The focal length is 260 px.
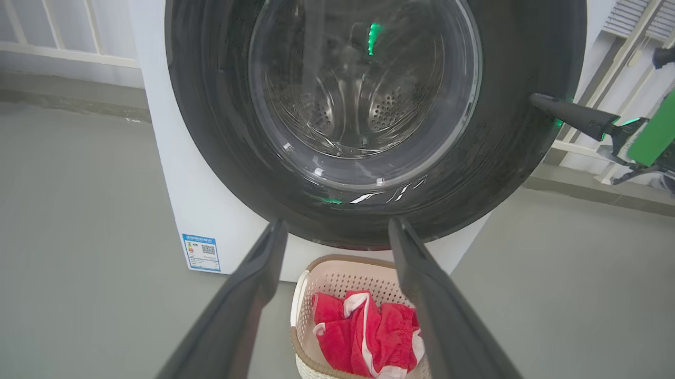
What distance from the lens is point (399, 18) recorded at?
341mm

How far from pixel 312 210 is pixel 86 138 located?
1243 mm

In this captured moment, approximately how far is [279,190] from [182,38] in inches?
9.66

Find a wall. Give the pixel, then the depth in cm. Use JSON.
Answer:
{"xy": [581, 162], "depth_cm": 160.8}

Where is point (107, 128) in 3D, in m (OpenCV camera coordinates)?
(-1.093, -0.362, 1.161)

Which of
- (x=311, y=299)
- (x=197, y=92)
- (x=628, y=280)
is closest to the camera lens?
(x=197, y=92)

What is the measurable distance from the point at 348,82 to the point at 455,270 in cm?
66.4

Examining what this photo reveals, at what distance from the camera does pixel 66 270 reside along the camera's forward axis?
574 millimetres

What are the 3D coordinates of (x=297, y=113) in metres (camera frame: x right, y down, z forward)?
(-0.072, -0.156, 0.435)

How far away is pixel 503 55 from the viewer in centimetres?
32.0

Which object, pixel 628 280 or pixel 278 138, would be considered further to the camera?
pixel 628 280

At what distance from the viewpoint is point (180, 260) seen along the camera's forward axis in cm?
65.6

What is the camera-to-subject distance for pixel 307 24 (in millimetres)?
350

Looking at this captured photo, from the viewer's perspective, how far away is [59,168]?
0.864 m

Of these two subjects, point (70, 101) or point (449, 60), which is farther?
point (70, 101)

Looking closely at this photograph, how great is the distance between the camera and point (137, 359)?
46.4cm

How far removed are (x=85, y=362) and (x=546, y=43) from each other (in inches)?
34.56

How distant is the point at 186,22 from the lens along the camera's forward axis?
29.7 cm
